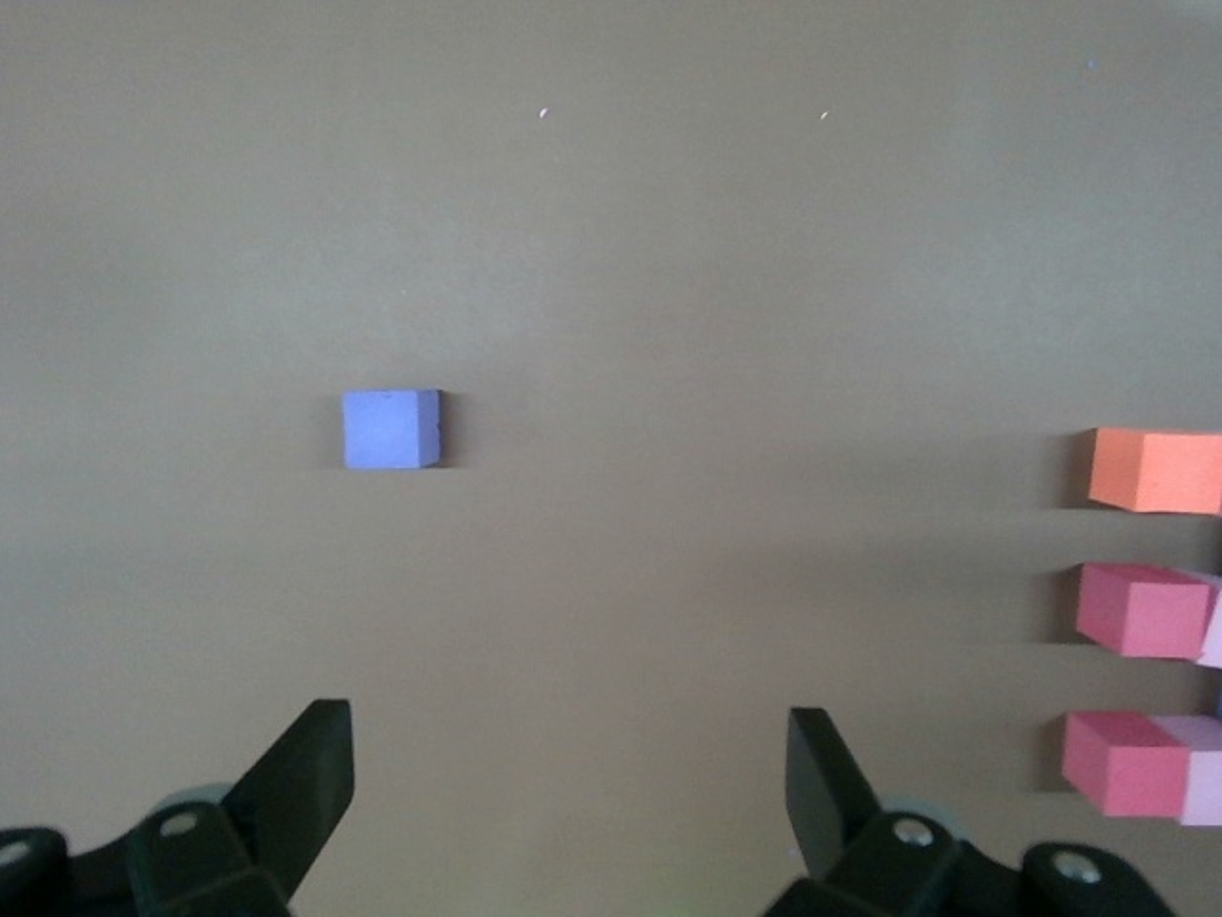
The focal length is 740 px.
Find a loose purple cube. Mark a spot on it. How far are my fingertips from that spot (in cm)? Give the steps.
Where the fingertips would meet: at (570, 746), depth ≈ 16.4 cm
Loose purple cube: at (394, 428), depth ≈ 57.0 cm
Forward = object depth − fingertip depth = 57.0 − 16.4 = 40.6 cm
Right of the fingertips ≈ -16.1 cm
Down from the fingertips ≈ -9.1 cm
Distance = √(forward² + right² + down²) = √(40.6² + (-16.1)² + (-9.1)²) = 44.6 cm
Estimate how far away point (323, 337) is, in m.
0.617
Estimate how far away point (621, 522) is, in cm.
62.7
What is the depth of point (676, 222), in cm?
59.2
